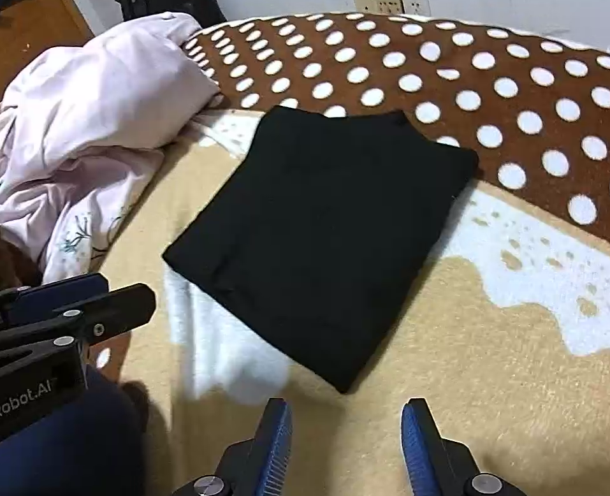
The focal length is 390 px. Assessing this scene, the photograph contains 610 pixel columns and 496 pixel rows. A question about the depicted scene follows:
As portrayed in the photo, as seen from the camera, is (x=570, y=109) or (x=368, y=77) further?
(x=368, y=77)

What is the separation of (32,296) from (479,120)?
0.351 meters

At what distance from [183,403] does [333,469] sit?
121 mm

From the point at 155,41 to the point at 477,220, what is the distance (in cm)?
38.6

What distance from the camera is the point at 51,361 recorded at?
3.51 inches

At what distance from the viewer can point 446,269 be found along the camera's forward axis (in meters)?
0.257

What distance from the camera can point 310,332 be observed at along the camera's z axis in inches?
9.52

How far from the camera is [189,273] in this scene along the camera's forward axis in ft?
1.043

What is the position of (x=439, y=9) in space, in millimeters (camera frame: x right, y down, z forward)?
(353, -698, 923)

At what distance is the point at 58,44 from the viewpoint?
5.420 ft

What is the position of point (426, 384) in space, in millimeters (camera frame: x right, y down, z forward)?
(73, 81, 217)

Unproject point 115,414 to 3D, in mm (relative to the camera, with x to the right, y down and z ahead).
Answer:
(-130, 104, 222)

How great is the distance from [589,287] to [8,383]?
11.85 inches

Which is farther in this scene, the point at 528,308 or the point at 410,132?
the point at 410,132

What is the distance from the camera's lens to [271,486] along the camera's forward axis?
0.260 ft

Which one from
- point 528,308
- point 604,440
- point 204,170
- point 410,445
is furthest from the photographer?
point 204,170

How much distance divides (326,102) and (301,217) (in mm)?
172

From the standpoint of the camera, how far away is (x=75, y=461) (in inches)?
6.94

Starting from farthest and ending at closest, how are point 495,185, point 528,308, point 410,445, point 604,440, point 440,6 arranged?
point 440,6 → point 495,185 → point 528,308 → point 604,440 → point 410,445

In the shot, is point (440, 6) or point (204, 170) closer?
point (204, 170)

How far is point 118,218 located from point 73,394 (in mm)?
365

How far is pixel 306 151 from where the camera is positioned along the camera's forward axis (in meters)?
0.331

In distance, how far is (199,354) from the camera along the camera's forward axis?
284mm
